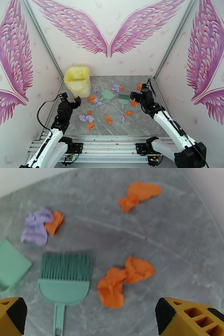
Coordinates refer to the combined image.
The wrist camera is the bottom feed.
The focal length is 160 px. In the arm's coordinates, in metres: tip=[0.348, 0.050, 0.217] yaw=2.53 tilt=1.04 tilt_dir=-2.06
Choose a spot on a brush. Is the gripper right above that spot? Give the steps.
Brush: pixel (65, 280)
Where the gripper would land: (115, 312)
Offset right in the image ≈ -0.102 m
Offset up in the image ≈ 0.072 m
Image right, in the arm's axes = (cos(yaw), sin(yaw)) = (cos(2.53), sin(2.53)) = (-0.819, 0.574)
Image up, in the arm's axes = (-sin(yaw), cos(yaw)) = (-0.574, -0.819)
Move = offset right · image right + offset up · image up = -0.102 · (-0.819, 0.574) + 0.072 · (-0.574, -0.819) = (0.042, -0.118) m
Target = tip + move = (0.348, 0.050) + (0.042, -0.118) = (0.390, -0.068) m
Length of the move = √(0.042² + (-0.118)²) = 0.125 m
Lined up (within 0.02 m)? 0.125 ≥ 0.02, so no
